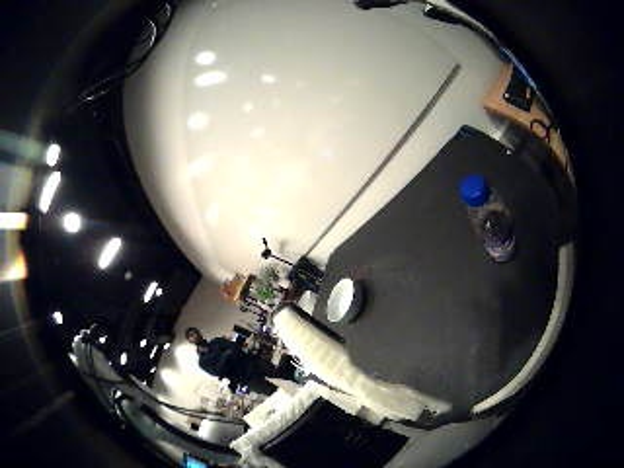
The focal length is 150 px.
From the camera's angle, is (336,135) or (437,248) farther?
(336,135)

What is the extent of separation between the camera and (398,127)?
45.5cm

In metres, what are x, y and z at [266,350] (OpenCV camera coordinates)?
(-1.499, 4.229, 4.239)

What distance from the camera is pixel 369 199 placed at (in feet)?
2.444

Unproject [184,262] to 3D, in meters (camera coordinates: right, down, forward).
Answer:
(-4.354, 1.115, 4.181)

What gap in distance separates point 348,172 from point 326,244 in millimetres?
607

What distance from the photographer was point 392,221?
0.582m

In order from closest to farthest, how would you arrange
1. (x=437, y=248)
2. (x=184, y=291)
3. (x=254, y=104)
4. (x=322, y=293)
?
(x=437, y=248) → (x=254, y=104) → (x=322, y=293) → (x=184, y=291)

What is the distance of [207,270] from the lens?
13.256 ft

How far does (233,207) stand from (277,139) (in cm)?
77.4

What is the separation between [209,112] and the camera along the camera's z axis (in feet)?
1.979

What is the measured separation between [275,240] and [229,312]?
5.415 m

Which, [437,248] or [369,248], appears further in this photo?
[369,248]

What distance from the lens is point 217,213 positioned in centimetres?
135.1

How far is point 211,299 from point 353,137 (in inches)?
265.50

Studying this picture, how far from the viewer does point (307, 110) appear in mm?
522

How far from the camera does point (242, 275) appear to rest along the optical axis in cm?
270.0

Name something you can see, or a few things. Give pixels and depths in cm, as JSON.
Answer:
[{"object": "small white cup", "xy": [344, 299], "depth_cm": 61.6}]
